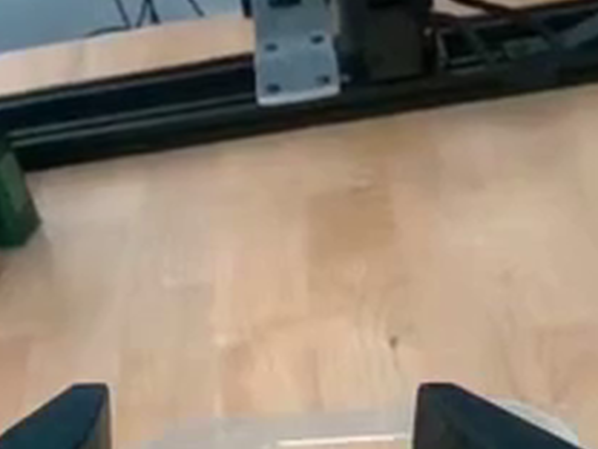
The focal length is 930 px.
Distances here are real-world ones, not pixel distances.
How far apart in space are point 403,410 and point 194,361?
101 mm

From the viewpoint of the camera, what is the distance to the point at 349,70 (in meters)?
0.582

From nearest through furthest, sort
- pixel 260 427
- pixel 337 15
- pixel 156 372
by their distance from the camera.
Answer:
pixel 260 427, pixel 156 372, pixel 337 15

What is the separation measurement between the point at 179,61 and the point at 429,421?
0.582 meters

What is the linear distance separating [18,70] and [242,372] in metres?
0.378

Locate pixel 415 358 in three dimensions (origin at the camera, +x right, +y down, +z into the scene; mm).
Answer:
(50, 59, 421)

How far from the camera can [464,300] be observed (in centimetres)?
44.5

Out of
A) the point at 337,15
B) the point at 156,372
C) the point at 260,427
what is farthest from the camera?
the point at 337,15

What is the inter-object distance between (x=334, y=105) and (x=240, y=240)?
0.397 feet

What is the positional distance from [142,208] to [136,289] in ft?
0.234

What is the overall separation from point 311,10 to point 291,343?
293 millimetres

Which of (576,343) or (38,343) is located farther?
(38,343)

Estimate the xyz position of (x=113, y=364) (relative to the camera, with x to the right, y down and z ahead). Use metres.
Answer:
(-0.090, 0.067, 0.439)

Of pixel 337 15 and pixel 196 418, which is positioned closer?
pixel 196 418

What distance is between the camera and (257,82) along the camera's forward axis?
1.933 ft

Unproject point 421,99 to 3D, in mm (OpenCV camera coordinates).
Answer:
(71, -74, 578)

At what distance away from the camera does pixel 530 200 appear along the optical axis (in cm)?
49.8

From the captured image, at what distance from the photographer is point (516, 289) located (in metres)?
0.448

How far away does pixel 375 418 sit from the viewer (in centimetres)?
39.6

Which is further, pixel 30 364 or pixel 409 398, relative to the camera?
pixel 30 364

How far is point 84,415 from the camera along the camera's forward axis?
0.309 feet

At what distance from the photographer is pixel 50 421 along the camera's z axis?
9.3 centimetres

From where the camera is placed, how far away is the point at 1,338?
0.464 meters
